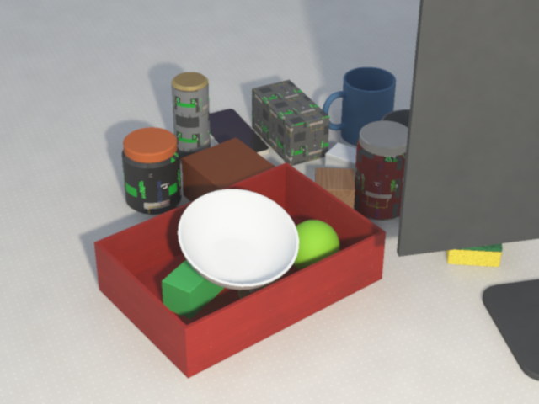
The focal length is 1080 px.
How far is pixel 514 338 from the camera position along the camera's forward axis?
127.6 cm

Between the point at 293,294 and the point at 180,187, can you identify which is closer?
the point at 293,294

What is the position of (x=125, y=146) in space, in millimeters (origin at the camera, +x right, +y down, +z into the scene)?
(-195, -76, 1454)

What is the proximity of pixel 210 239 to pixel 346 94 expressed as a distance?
388 millimetres

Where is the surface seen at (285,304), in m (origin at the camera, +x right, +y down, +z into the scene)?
(0.020, 0.122, 1.281)

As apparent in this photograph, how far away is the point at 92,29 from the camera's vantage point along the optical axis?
197.2 cm

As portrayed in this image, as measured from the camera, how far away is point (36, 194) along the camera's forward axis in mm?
1533

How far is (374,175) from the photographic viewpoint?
56.79 inches

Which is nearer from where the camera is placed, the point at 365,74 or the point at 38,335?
the point at 38,335

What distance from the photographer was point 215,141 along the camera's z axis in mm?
1641

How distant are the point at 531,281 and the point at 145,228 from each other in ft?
1.617

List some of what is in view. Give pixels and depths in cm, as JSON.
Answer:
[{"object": "bowl", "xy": [237, 239], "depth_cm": 135.3}, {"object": "can", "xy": [191, 113], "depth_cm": 153.9}]

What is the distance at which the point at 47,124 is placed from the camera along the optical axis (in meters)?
1.691

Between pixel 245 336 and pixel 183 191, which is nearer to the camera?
pixel 245 336

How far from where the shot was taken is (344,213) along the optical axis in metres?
1.392

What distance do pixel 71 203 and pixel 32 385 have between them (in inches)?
14.15

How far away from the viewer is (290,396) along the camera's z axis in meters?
1.210

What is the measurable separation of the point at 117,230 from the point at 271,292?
0.305 m
